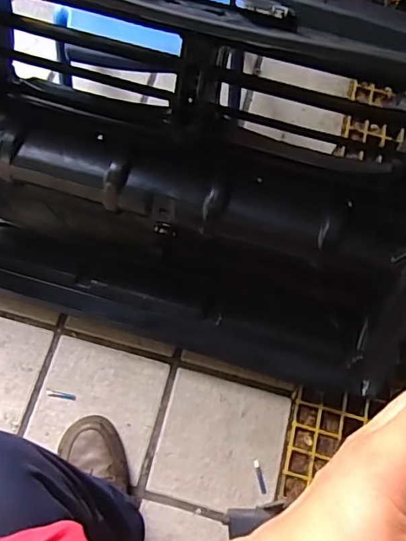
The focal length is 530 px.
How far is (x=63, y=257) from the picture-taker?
92.6cm

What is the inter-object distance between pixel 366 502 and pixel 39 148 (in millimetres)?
666

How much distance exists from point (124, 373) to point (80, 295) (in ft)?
0.513

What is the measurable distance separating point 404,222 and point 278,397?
36.4cm

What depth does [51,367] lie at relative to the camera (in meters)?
0.899

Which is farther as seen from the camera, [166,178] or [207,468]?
[207,468]

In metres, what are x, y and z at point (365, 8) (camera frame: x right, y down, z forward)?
(0.205, -0.333, 0.667)

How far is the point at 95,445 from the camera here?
0.806m

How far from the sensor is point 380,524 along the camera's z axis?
241 mm

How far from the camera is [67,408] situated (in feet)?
2.894

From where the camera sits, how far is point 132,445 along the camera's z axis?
33.81 inches

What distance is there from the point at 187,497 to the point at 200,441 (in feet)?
0.280

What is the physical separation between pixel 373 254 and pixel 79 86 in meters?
0.659

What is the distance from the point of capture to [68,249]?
92.6 cm

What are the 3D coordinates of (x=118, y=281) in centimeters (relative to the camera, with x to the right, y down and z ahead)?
(-14.9, 1.9, 91.8)

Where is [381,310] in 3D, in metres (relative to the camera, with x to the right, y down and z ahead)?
(0.282, 0.063, 0.851)

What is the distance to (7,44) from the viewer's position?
0.779m

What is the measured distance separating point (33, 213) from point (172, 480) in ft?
1.711

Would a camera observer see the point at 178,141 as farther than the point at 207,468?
No

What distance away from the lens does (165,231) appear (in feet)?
2.952
